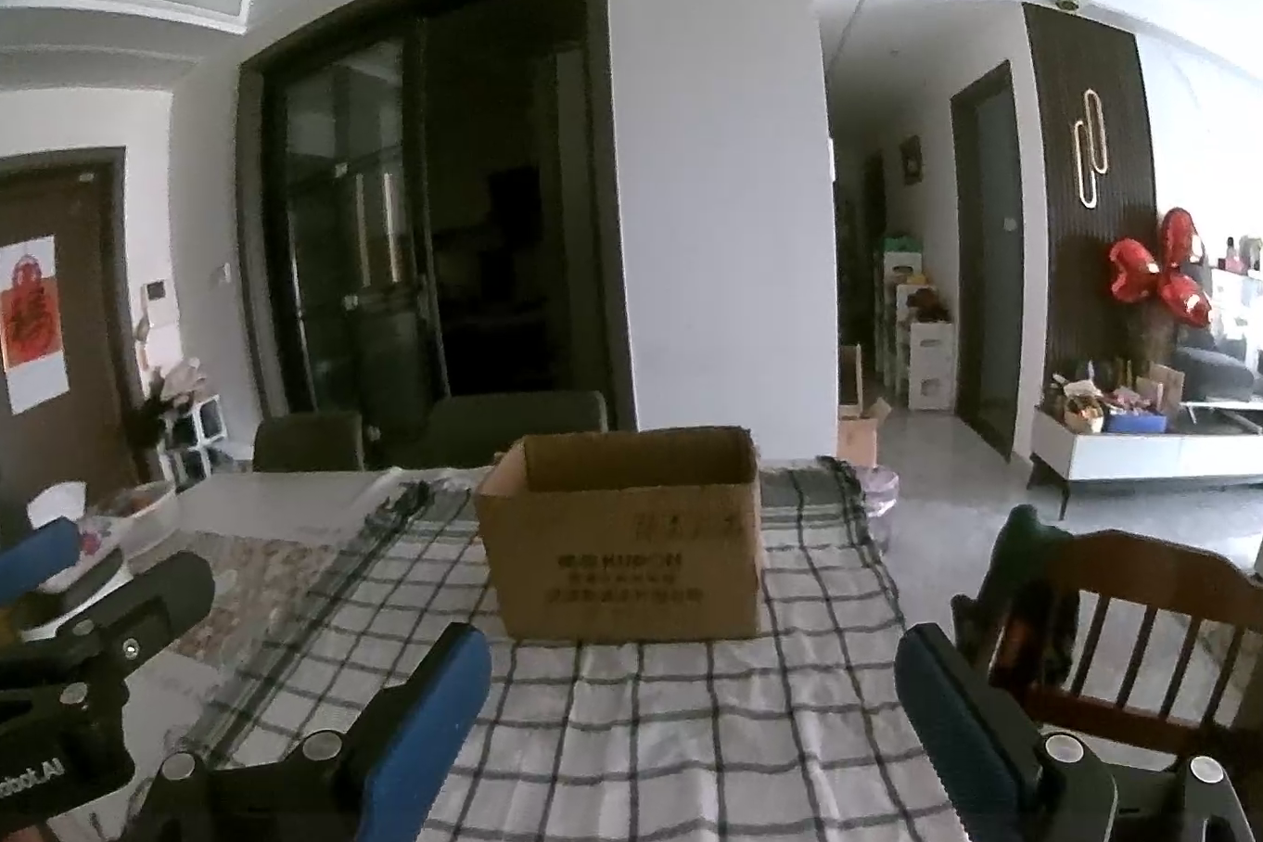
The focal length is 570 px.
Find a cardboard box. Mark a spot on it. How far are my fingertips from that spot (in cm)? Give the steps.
Where the fingertips would meet: at (699, 623), depth ≈ 12.9 cm
Cardboard box: at (609, 536), depth ≈ 44.0 cm
Forward = object depth − fingertip depth = 44.0 − 12.9 = 31.1 cm
Right of the fingertips ≈ -6.7 cm
Down from the fingertips ≈ 1.9 cm
Straight-line distance = √(forward² + right² + down²) = √(31.1² + (-6.7)² + 1.9²) = 31.9 cm
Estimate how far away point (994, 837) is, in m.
0.07
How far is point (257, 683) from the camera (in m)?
0.41
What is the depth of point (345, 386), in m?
1.86
